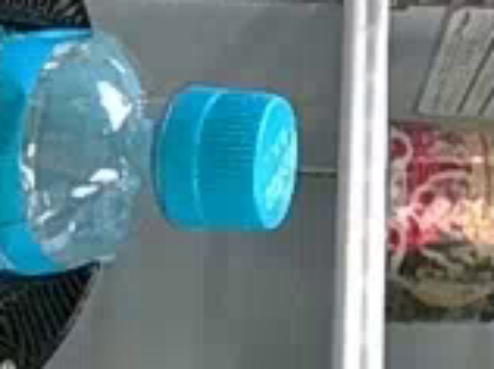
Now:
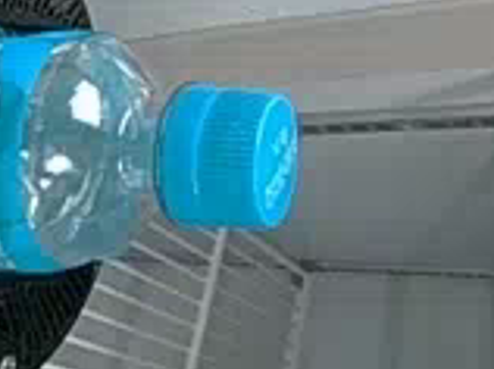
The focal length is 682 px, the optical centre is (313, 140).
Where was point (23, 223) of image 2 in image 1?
moved
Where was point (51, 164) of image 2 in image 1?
moved
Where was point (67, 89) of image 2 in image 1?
moved
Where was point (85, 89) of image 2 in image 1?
moved
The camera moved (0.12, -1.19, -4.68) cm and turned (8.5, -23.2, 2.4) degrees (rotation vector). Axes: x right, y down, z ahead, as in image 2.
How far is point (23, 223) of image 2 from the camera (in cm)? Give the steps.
Same point in image 1: it moved, so can't triangulate
Estimated depth ≈ 13.9 cm
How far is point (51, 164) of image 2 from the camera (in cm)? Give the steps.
Same point in image 1: it moved, so can't triangulate
Estimated depth ≈ 14.0 cm
